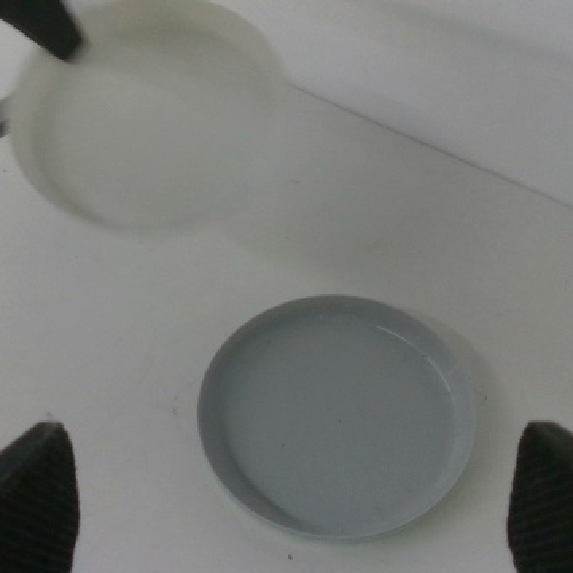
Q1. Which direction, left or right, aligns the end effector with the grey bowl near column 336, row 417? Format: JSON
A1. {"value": "right"}

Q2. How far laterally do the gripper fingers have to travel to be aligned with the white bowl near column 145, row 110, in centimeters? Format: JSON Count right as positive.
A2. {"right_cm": -8.2}

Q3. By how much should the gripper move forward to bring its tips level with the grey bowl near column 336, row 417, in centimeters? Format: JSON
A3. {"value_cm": 32.9}

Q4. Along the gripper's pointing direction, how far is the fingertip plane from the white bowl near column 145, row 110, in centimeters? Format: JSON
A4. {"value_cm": 40.0}

